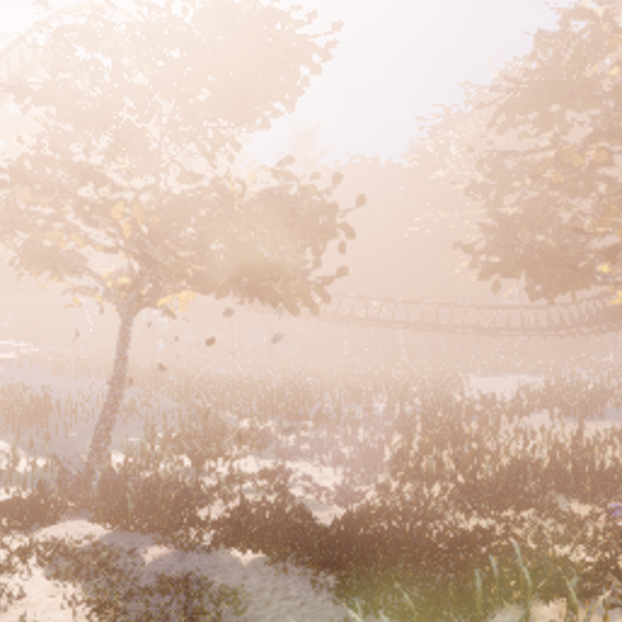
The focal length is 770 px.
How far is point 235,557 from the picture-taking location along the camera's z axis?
56.1ft

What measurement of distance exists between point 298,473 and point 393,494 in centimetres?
456

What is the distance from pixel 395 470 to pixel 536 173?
12.1 m

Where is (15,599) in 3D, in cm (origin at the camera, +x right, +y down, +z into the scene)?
(-551, 538, 1408)

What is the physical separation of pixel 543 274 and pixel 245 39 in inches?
703

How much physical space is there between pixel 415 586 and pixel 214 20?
1716 cm

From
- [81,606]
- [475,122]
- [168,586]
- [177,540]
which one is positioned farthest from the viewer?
[475,122]

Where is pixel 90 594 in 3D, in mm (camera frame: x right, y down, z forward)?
(-4171, 5356, 14299)

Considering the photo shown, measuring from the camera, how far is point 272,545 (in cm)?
1729

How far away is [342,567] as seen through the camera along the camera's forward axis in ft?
52.4

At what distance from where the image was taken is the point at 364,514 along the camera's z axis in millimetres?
20859

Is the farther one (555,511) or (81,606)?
(555,511)

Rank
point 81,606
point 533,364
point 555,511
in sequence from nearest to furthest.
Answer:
1. point 81,606
2. point 555,511
3. point 533,364

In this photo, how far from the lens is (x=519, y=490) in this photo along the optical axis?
24128mm

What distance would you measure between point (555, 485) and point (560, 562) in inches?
355

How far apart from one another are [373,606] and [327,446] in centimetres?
1680

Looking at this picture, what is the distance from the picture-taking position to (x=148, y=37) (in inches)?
807

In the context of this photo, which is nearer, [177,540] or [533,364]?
[177,540]

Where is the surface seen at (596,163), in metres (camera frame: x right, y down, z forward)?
(10.77, -5.54, 29.94)

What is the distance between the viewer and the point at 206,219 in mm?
20445

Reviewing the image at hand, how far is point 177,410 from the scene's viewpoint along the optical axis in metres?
36.3

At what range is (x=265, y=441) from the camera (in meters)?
30.2

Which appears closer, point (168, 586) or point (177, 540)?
point (168, 586)
